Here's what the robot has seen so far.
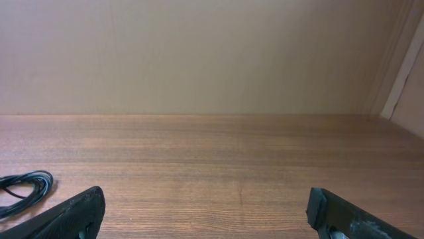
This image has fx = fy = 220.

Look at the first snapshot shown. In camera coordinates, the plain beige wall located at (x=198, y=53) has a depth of 0.557 metres.
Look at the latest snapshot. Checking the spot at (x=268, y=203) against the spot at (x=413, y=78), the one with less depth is the spot at (x=268, y=203).
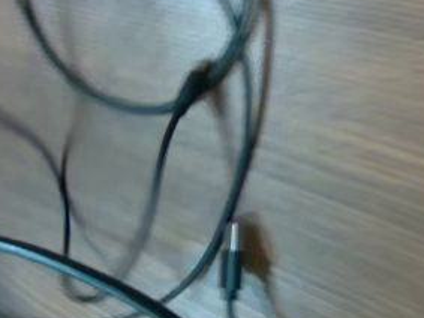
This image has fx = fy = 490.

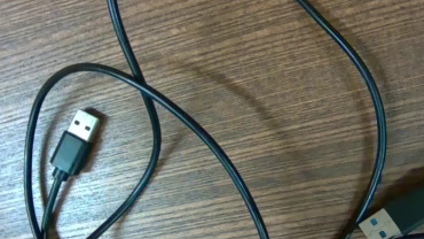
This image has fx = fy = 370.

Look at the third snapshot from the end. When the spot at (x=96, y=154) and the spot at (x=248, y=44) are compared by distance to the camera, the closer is the spot at (x=96, y=154).
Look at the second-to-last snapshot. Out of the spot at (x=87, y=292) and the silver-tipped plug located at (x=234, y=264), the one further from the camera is the spot at (x=87, y=292).
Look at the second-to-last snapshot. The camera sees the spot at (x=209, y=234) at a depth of 0.234 metres.
